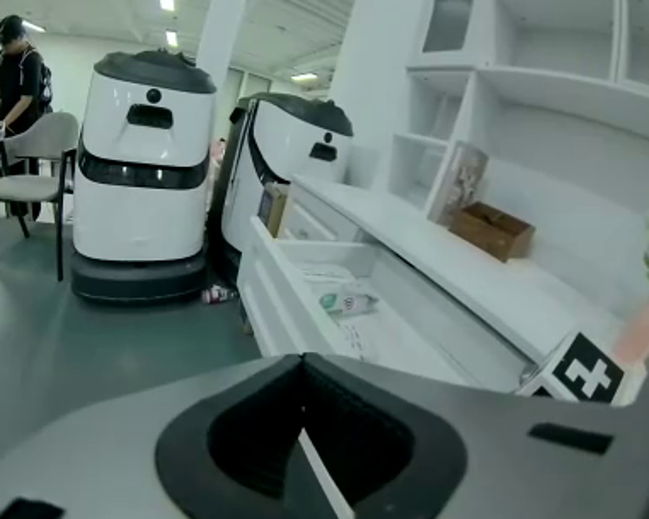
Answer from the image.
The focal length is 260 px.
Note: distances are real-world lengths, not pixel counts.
Give an estimate of the distance between pixel [222, 50] and pixel [195, 250].
Answer:
125.4 centimeters.
Give an estimate of the distance between pixel [116, 198] and pixel [288, 150].
Answer:
75.3 centimeters.
Give an estimate of the distance between pixel [80, 186] and pixel [460, 121].
Answer:
136.5 centimeters.
In this picture, how far from the camera is pixel [222, 50]?
Answer:
120.9 centimeters.
Looking at this photo, what's the depth of pixel [460, 121]?
Answer:
68.7 centimeters.
Let me know whether pixel [116, 198] is farther from the camera than 40 centimeters. Yes or no?
Answer:
Yes.
How far does the camera sit from pixel [297, 201]?
Answer:
78.2 centimeters.
